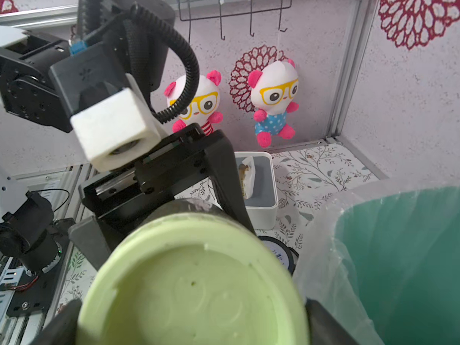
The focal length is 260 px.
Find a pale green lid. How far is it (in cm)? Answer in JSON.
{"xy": [193, 324], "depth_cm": 8.3}
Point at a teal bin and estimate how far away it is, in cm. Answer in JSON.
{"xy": [436, 264], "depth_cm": 24.3}
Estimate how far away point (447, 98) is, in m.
0.47
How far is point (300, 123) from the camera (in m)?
0.77
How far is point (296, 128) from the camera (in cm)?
78.2
